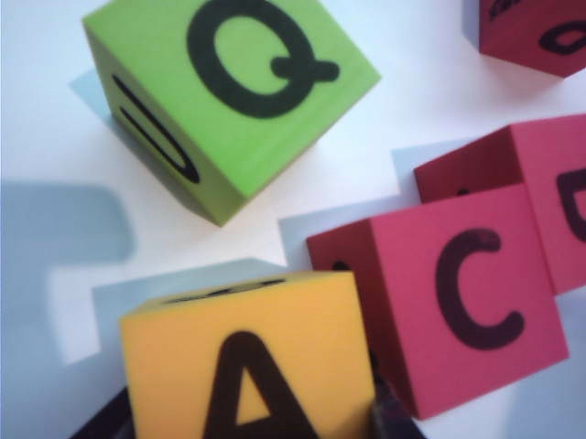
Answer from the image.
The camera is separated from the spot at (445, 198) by 16 cm.
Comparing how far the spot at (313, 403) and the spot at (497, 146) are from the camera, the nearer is the spot at (313, 403).
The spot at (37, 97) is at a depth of 13 cm.
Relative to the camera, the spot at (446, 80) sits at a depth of 18 cm.
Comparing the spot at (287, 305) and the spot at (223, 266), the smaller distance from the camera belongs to the spot at (287, 305).
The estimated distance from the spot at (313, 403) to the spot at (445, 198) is 10 cm.
